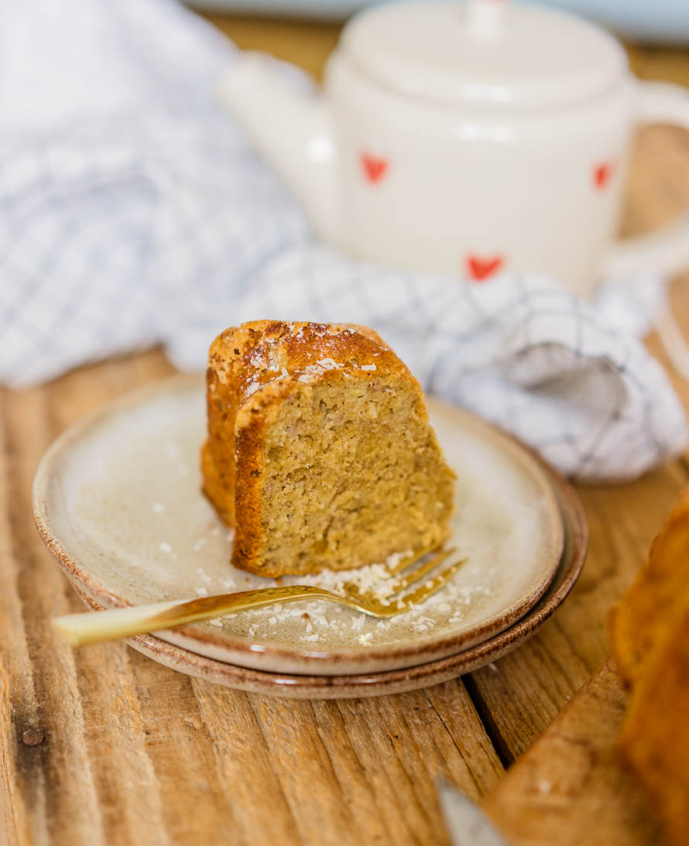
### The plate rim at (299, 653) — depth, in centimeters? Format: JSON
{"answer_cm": 39.1}

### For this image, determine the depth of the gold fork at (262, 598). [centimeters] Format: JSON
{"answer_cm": 42.4}

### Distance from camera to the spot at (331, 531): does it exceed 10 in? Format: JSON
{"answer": true}

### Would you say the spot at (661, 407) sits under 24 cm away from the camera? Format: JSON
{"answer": false}

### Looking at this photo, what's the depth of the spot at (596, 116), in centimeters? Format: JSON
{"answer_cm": 54.9}

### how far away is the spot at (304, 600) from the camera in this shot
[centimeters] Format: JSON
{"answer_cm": 44.0}

